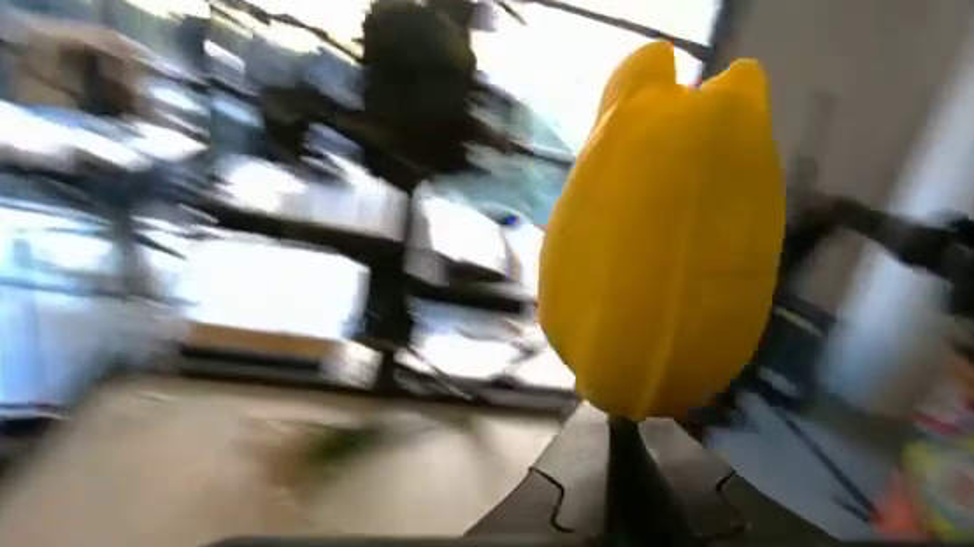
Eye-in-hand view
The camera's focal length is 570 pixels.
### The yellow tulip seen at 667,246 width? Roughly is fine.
The yellow tulip seen at 667,246: about 4 cm.

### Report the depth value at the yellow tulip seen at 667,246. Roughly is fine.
Depth: 8 cm.

